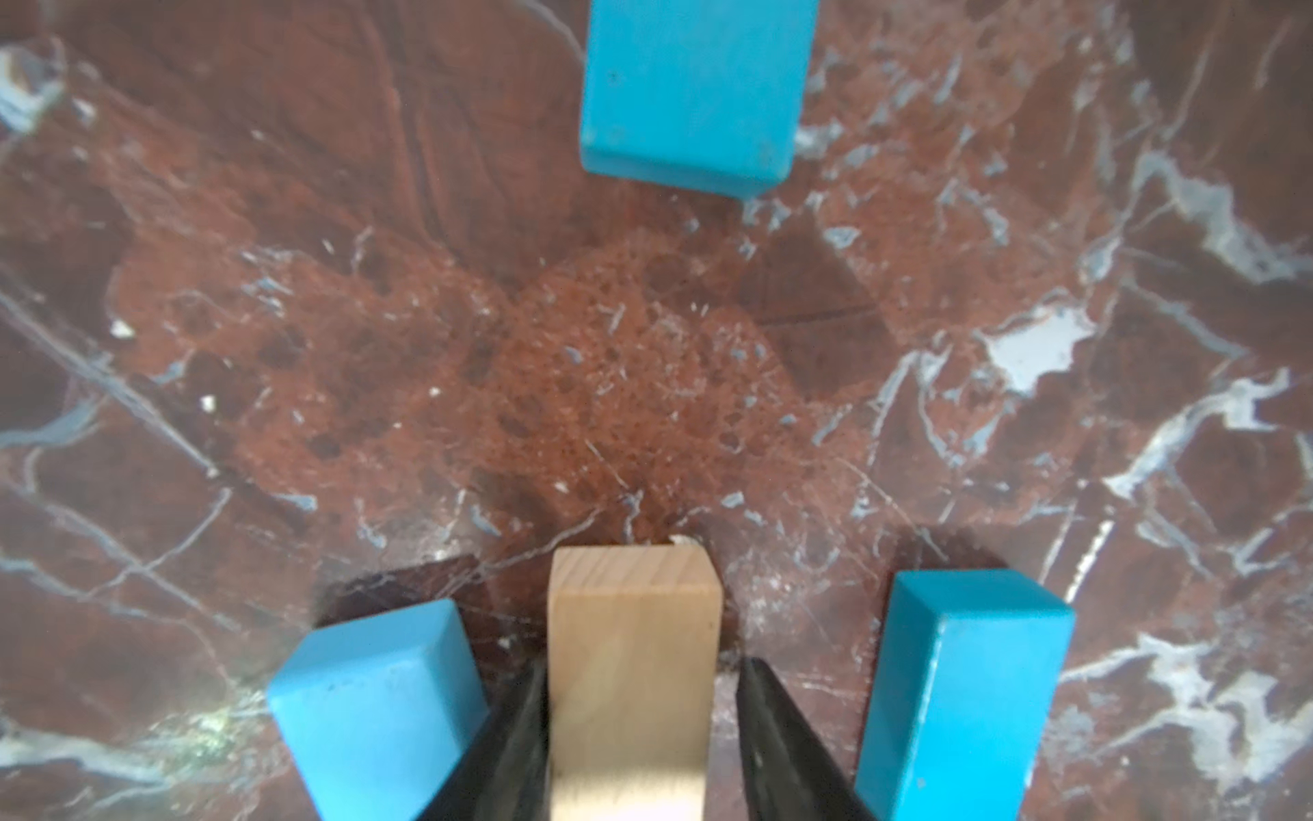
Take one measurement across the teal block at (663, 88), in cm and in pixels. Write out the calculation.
Actual span ≈ 2.9 cm
Edges: (584, 81), (801, 100)
Span in the image = √((801 − 584)² + (100 − 81)²) = 218 px
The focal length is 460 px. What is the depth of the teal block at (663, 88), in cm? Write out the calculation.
Distance = focal length × actual span ÷ span in the image = 460 × 2.9 ÷ 218 = 6.1 cm
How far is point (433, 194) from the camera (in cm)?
7.4
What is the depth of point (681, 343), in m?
0.083
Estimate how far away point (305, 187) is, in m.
0.072
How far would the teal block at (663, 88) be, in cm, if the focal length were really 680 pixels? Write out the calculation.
Distance = focal length × actual span ÷ span in the image = 680 × 2.9 ÷ 218 = 9.0 cm
